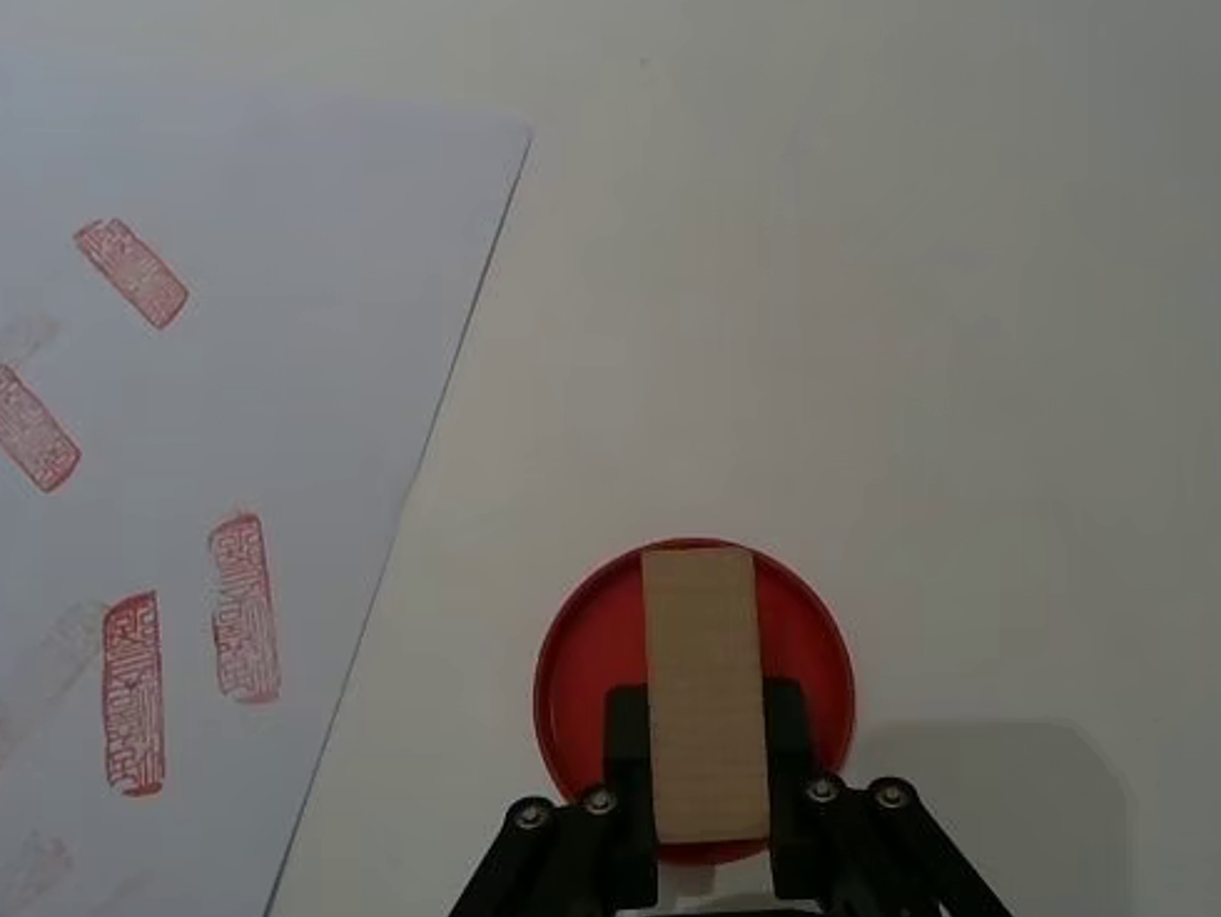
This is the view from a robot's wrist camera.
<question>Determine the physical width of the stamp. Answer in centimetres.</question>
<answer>1.8 centimetres</answer>
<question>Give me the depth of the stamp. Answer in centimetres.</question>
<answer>15.7 centimetres</answer>
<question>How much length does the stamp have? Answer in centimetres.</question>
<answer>4.5 centimetres</answer>
